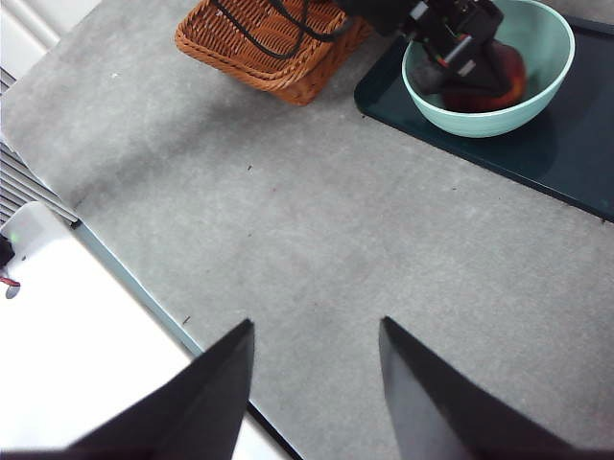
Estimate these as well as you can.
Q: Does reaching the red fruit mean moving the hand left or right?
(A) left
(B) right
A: (B)
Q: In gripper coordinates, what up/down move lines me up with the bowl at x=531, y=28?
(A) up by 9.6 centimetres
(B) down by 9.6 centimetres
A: (A)
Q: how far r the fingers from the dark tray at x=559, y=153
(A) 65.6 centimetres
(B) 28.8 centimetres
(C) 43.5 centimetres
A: (B)
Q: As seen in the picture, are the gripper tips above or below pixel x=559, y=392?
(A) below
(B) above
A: (B)
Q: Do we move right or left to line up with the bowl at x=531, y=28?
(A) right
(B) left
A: (A)
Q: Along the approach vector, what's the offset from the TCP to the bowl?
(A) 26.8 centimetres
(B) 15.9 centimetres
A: (A)
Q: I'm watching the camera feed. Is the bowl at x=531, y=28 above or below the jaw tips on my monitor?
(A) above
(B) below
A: (A)
